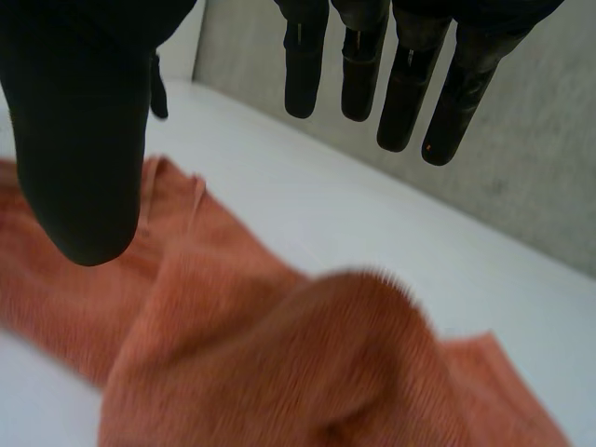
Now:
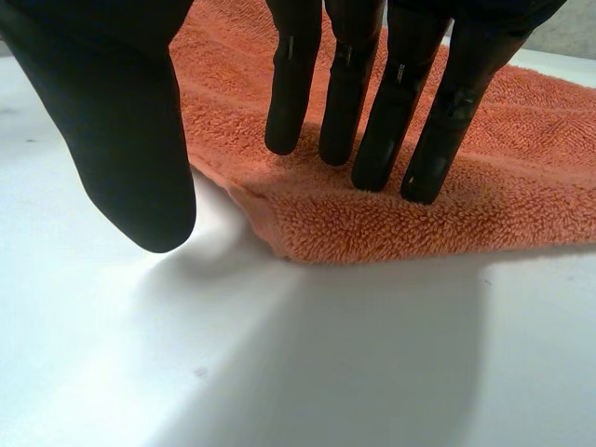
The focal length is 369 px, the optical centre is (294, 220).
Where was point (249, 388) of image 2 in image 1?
out of view
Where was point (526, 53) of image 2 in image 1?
[474, 224]
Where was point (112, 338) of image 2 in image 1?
out of view
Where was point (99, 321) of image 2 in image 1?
out of view
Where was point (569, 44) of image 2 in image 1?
[509, 226]
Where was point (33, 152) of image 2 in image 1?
out of view
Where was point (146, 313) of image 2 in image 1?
out of view
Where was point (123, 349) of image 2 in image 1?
out of view
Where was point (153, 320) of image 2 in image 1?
out of view
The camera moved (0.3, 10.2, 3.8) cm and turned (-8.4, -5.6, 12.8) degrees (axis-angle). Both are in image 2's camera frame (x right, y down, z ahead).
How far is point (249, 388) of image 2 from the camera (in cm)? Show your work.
In image 1: out of view, so can't triangulate
Depth ~ 13.8 cm
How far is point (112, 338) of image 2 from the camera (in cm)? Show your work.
In image 1: out of view, so can't triangulate
Depth ~ 14.9 cm
